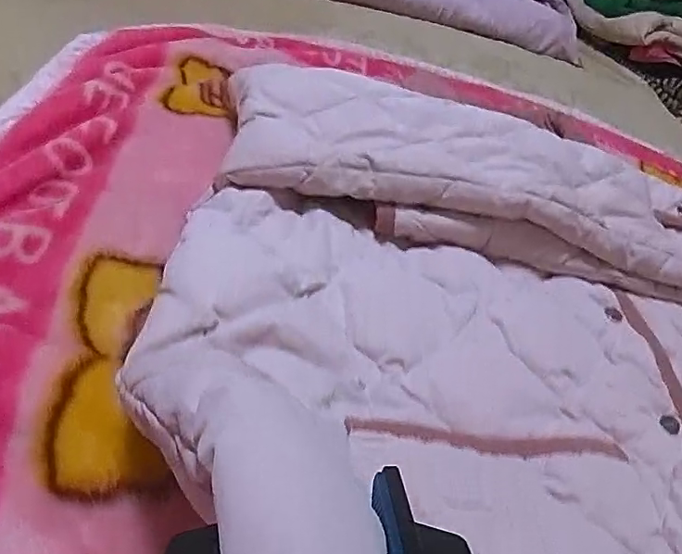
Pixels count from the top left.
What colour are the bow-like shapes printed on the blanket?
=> Yellow with dark outlines
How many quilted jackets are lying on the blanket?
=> One
At what distance from the camera does pixel (x=461, y=201) appear? Reply in plain English.
=> The distance from the camera to pixel (x=461, y=201) is 13.7 inches.
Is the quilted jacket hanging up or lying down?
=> Lying down
Relative to the pink quilted jacket near (x=500, y=354), how far back does pixel (x=472, y=224) sit? Reply in plain English.
=> From the viewpoint, pixel (x=472, y=224) is farther than the pink quilted jacket near (x=500, y=354) by approximately 2.9 inches.
Distance of pixel (x=574, y=489) relative to pixel (x=210, y=78)? Reply in plain English.
=> The actual distance between pixel (x=210, y=78) and pixel (x=574, y=489) is close to 20.7 inches.
